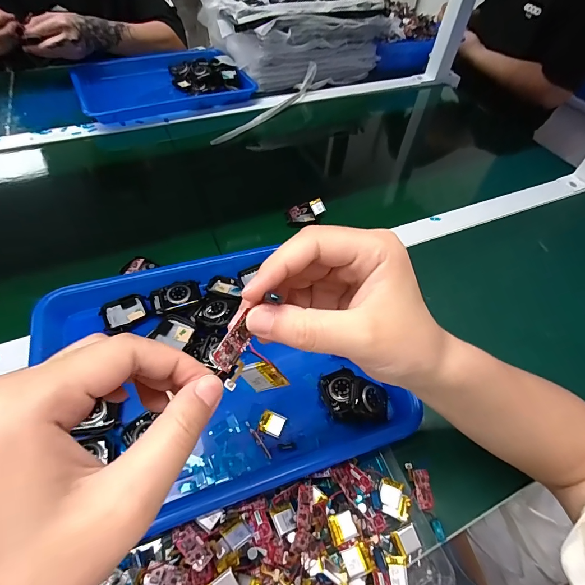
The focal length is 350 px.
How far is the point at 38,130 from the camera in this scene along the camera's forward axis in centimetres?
62.9

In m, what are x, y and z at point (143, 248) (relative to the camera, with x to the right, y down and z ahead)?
(-0.424, -0.126, 1.003)

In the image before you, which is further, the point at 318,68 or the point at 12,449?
the point at 318,68

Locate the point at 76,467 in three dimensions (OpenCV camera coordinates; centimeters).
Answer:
(-6.9, 5.6, 11.3)

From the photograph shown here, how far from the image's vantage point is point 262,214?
1097 millimetres

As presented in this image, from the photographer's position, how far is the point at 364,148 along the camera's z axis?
175.0cm

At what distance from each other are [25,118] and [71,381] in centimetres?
77.5

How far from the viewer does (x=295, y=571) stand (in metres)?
0.255

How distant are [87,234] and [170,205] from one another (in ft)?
0.767

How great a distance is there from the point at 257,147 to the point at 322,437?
2.342 feet

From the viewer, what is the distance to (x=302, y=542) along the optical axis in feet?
0.832

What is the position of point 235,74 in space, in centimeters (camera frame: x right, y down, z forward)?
(-12.0, -45.7, 73.6)

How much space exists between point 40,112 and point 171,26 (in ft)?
1.283

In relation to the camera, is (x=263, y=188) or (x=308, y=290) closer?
(x=308, y=290)

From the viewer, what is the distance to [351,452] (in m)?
0.307

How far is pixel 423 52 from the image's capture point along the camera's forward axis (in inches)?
32.42

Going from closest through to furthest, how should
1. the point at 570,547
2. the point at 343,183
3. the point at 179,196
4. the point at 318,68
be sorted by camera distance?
the point at 570,547 → the point at 318,68 → the point at 179,196 → the point at 343,183

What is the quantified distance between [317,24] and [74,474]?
2.682 ft

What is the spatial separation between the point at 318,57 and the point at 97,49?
46.3 cm

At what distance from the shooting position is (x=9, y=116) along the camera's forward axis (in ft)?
2.156

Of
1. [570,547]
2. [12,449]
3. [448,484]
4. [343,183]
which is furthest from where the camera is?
[343,183]

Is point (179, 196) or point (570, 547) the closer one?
point (570, 547)

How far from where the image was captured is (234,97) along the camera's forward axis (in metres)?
0.702
